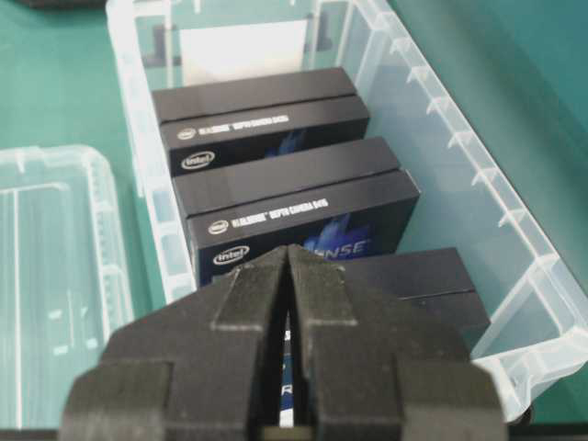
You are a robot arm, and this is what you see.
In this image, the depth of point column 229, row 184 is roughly 35.1 cm.
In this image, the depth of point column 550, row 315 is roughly 27.9 cm.
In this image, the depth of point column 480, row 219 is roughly 31.8 cm.
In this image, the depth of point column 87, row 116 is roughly 54.2 cm.
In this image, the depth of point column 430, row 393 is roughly 7.5 cm.
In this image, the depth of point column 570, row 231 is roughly 48.0 cm.
